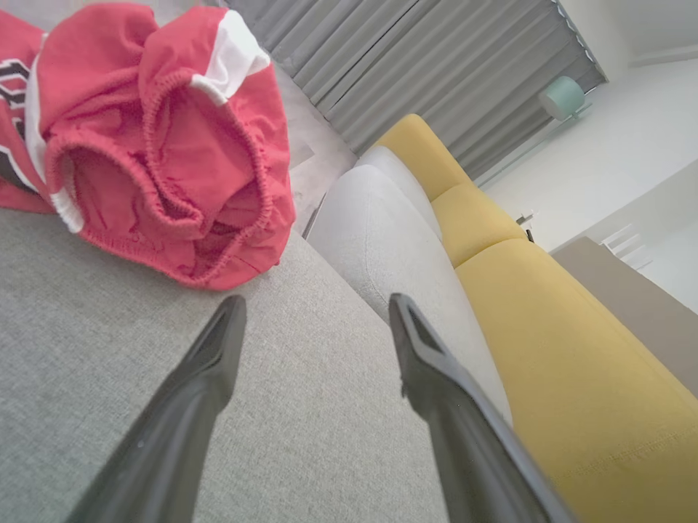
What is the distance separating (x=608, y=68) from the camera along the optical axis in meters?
3.22

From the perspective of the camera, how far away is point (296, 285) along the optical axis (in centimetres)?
32.4

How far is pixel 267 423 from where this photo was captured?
0.650 ft

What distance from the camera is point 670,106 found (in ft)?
7.24

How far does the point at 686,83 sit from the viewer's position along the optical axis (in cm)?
229.1

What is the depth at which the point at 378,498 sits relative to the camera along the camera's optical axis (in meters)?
0.23

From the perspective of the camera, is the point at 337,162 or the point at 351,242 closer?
the point at 351,242

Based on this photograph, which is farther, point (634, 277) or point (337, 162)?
point (337, 162)

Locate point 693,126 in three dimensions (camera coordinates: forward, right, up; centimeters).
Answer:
(189.6, 174.1, 68.4)

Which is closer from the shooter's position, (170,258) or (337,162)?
(170,258)

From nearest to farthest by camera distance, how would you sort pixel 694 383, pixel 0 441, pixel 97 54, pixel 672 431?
1. pixel 0 441
2. pixel 97 54
3. pixel 672 431
4. pixel 694 383

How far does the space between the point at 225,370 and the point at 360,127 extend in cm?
374.4

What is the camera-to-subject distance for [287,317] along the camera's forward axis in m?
0.28

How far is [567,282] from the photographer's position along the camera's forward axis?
48.84 inches

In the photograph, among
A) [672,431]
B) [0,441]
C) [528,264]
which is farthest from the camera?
[528,264]

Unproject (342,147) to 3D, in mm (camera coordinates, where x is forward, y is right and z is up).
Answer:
(3310, -62, 1048)

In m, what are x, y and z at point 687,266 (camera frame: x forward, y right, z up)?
(1.621, 1.470, -0.021)

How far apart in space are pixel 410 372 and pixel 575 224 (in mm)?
2203

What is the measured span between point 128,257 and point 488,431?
17.7 centimetres

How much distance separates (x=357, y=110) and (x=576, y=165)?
6.393 ft

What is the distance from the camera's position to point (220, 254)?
0.719 feet

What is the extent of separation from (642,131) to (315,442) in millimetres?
2807

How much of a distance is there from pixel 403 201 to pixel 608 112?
93.77 inches
